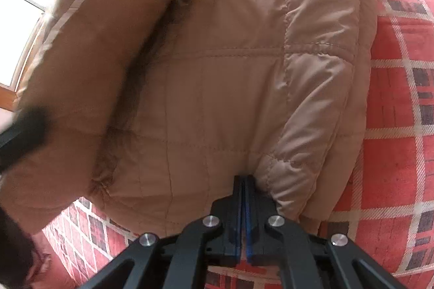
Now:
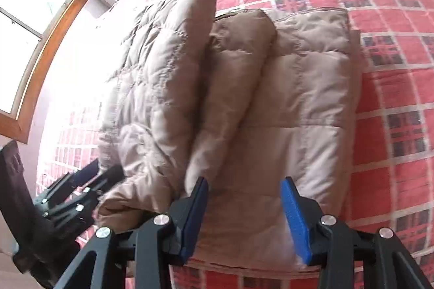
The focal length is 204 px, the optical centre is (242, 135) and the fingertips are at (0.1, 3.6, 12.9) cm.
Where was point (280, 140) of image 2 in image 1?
[255, 77]
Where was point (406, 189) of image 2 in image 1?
out of view
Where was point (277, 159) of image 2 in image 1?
[253, 105]
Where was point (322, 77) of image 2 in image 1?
out of view
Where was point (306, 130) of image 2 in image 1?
[288, 60]
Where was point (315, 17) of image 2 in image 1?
out of view
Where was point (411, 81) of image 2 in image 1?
out of view
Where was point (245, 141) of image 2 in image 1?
[202, 77]
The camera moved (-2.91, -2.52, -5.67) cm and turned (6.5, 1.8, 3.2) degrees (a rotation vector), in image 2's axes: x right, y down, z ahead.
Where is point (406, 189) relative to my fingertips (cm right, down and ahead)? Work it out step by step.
In image 1: out of view, so can't triangulate
Depth by eye: about 15.4 cm
Right of the camera: about 16.9 cm
Down from the camera: about 5.6 cm
Offset = (right, down, depth) - fingertips = (16.9, 5.6, 15.4) - (0.1, 3.6, 12.9) = (16.8, 2.0, 2.5) cm
Between the fingers? no
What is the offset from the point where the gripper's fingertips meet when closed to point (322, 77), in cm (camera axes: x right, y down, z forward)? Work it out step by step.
In image 1: out of view, so can't triangulate
Depth by eye: about 16.0 cm
Right of the camera: about 6.8 cm
Down from the camera: about -5.0 cm
Offset = (right, down, depth) - fingertips = (6.8, -5.0, 16.0) - (0.1, 3.6, 12.9) = (6.7, -8.6, 3.1) cm
Between the fingers? no
